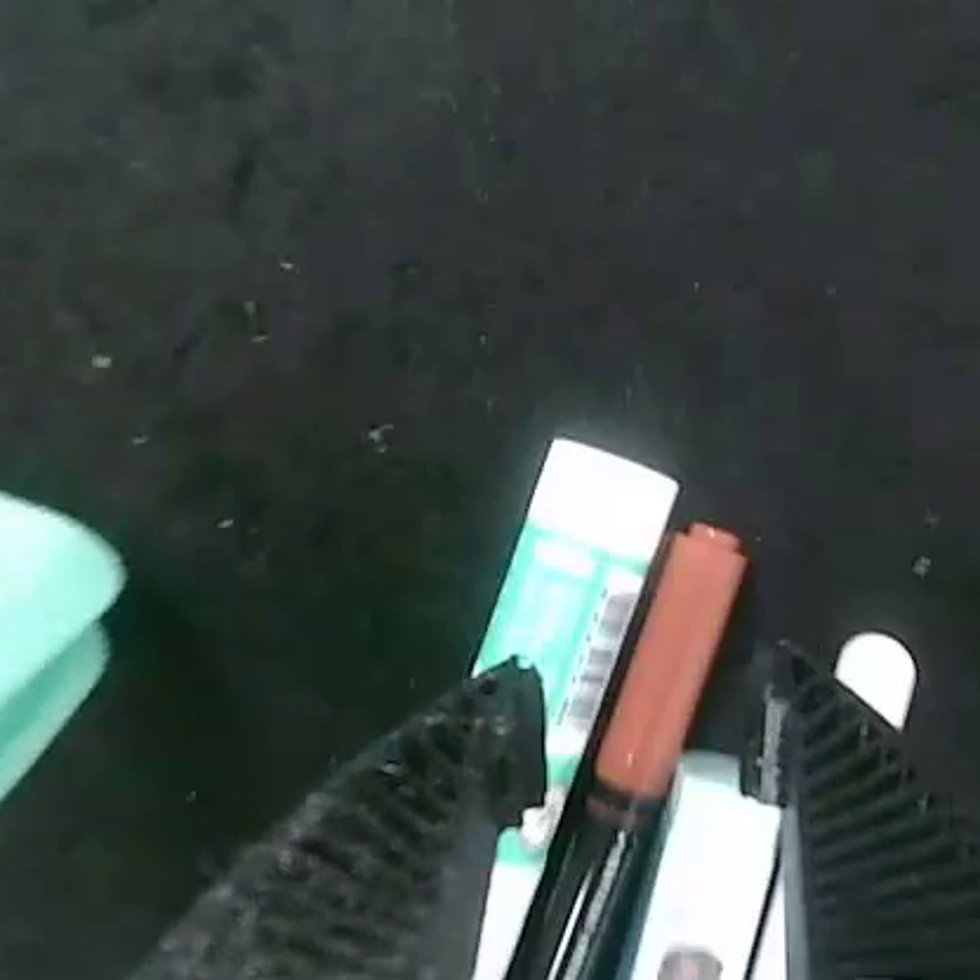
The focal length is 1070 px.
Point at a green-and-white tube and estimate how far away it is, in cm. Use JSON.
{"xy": [580, 578], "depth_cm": 15.3}
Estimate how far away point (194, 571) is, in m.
0.167
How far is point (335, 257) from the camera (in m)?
0.164
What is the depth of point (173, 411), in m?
0.165
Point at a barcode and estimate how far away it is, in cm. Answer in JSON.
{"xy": [594, 649], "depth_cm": 15.5}
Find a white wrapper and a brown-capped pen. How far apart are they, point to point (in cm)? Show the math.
White wrapper: at (684, 945), depth ≈ 15.7 cm
Brown-capped pen: at (670, 649), depth ≈ 16.1 cm
Difference in the image plane ≈ 4.3 cm
Depth difference = 16.1 - 15.7 = 0.4 cm
Distance = √(difference in the image plane² + depth difference²) = √(4.3² + 0.4²) = 4.3 cm
